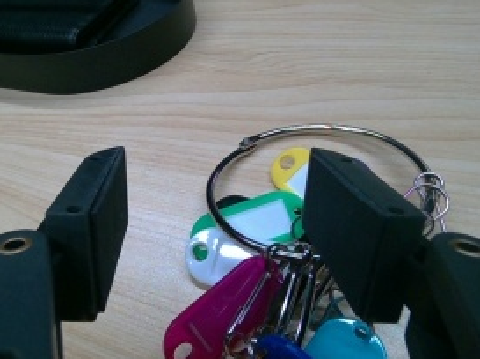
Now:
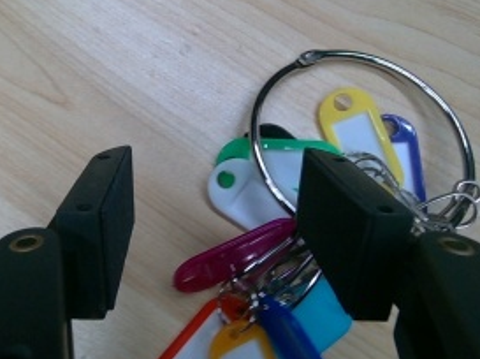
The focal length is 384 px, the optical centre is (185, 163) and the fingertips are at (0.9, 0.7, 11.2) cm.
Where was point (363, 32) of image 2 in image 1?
[289, 116]
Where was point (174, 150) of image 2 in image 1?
[151, 246]
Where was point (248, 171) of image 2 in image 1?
[217, 238]
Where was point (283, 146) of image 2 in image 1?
[245, 208]
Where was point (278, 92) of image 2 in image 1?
[231, 176]
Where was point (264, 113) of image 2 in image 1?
[220, 193]
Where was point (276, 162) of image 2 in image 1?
[241, 221]
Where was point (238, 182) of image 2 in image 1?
[211, 251]
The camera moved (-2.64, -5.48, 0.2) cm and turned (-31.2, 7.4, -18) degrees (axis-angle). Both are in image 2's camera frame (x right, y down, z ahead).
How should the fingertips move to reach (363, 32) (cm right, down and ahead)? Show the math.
In image 1: (289, 116)
Lens distortion: small
With the camera's turn undone = (289, 116) rotated by (31.2, -7.4, 18) degrees = (302, -90)
Shift in y = -90 - 32 = -122 px
Pixels from centre = -90 - 163 = -253 px
Depth = (focal length × move down - pixels from centre × move ahead) / shift = (384 × (-5.48) - (-253) × 0.2) / (-122) = (-2104.32 - (-50.6)) / (-122) = -2053.72 / (-122) = 16.8 cm
Right of the camera = (x - centre x) × depth / focal length = (363 - 185) × 16.8 / 384 = 7.8 cm
Down from the camera = (y - centre y) × depth / focal length = (32 - 163) × 16.8 / 384 = -5.7 cm
Offset = (right, down, depth) - fingertips = (7.8, -5.7, 16.8) - (0.9, 0.7, 11.2) = (6.9, -6.4, 5.6) cm
Between the fingers? no
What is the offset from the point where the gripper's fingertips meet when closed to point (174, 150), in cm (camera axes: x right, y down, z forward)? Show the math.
In image 1: (151, 246)
Lens distortion: small
With the camera's turn undone = (151, 246) rotated by (31.2, -7.4, 18) degrees = (106, 9)
Shift in y = 9 - 150 = -141 px
Pixels from centre = 9 - 163 = -154 px
Depth = (focal length × move down - pixels from centre × move ahead) / shift = (384 × (-5.48) - (-154) × 0.2) / (-141) = (-2104.32 - (-30.8)) / (-141) = -2073.52 / (-141) = 14.7 cm
Right of the camera = (x - centre x) × depth / focal length = (174 - 185) × 14.7 / 384 = -0.4 cm
Down from the camera = (y - centre y) × depth / focal length = (150 - 163) × 14.7 / 384 = -0.5 cm
Offset = (right, down, depth) - fingertips = (-0.4, -0.5, 14.7) - (0.9, 0.7, 11.2) = (-1.3, -1.2, 3.5) cm
Between the fingers? no
